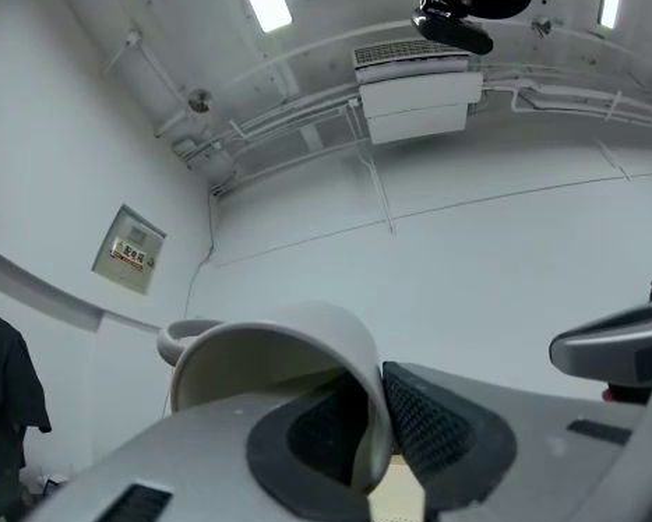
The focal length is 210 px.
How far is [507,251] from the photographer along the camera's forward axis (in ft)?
3.367

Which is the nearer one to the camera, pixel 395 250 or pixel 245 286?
pixel 395 250

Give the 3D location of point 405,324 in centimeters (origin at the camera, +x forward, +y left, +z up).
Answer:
(111.5, -44.6, -36.8)

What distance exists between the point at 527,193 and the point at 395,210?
3.489 ft

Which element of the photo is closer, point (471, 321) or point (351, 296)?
point (471, 321)

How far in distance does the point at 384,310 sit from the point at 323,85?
80.29 inches

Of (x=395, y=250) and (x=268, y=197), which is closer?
(x=395, y=250)

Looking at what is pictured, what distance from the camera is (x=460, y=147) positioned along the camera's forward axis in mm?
1547

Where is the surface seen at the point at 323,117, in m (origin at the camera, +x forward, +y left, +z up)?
(1.703, 0.067, 1.282)

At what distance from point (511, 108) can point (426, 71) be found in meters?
0.836

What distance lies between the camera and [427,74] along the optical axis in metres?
1.128

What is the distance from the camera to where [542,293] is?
0.831 meters

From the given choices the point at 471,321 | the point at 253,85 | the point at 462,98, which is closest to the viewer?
the point at 471,321

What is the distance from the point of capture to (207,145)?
183.8 cm

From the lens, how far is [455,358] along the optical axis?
921 millimetres

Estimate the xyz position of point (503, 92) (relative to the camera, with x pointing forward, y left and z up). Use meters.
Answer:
(1.249, -1.610, 1.669)

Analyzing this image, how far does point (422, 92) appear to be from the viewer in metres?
1.226

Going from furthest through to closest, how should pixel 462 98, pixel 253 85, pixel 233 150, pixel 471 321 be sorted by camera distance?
pixel 233 150 → pixel 253 85 → pixel 462 98 → pixel 471 321

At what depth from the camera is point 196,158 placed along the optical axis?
1.936m

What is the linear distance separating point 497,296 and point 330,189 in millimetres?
1568

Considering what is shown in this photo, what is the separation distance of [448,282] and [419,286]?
7.15 inches

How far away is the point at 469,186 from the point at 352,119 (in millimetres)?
1206

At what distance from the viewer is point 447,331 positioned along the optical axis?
0.999 meters
